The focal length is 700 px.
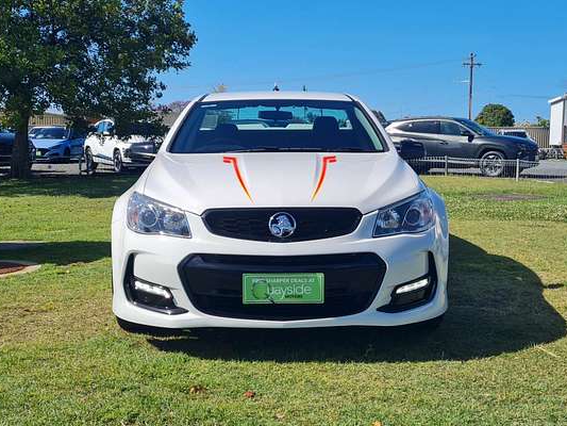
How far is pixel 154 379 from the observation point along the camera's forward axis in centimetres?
352

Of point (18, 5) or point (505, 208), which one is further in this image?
point (18, 5)

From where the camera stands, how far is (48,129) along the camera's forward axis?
86.1ft

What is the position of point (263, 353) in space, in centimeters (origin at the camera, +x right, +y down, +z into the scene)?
(-11, 78, 393)

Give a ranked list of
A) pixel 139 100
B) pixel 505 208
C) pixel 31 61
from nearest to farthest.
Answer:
pixel 505 208 → pixel 31 61 → pixel 139 100

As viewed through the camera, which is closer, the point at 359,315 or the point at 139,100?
the point at 359,315

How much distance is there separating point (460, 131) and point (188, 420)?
17.4m

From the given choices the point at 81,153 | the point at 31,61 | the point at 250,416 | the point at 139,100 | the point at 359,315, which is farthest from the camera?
the point at 81,153

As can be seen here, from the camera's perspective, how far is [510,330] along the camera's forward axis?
4356mm

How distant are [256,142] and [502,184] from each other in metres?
11.7

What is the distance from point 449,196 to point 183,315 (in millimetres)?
10207

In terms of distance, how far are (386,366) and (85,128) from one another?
15.0 meters

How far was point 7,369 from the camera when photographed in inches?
143

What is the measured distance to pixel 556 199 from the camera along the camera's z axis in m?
12.5

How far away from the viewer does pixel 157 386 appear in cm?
343

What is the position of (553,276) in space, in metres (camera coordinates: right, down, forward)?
(2.29, 0.54, 5.94)

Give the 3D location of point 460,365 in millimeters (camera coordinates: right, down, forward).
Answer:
(932, 806, 3706)

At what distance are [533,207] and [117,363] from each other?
901cm

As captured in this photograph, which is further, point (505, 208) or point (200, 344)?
point (505, 208)

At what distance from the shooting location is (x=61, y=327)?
4433mm

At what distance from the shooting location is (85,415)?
3.07 meters

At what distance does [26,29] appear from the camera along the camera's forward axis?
14622 millimetres

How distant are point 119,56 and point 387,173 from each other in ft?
42.6
